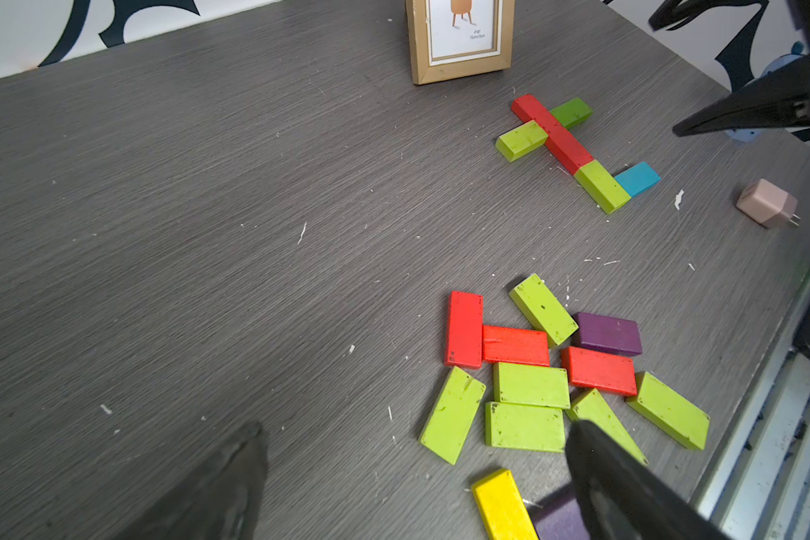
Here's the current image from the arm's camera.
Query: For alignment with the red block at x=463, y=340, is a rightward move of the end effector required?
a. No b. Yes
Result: b
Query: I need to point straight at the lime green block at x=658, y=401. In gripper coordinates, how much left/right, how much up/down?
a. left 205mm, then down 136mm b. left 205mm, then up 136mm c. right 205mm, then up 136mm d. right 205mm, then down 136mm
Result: d
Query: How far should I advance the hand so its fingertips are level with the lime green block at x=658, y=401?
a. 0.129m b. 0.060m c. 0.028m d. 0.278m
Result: a
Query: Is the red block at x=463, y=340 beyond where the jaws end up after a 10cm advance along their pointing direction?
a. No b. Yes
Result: b
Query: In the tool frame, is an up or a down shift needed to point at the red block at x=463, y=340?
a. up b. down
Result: b
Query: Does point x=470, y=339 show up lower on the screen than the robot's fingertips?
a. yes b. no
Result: b
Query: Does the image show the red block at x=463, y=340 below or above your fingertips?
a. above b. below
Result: a
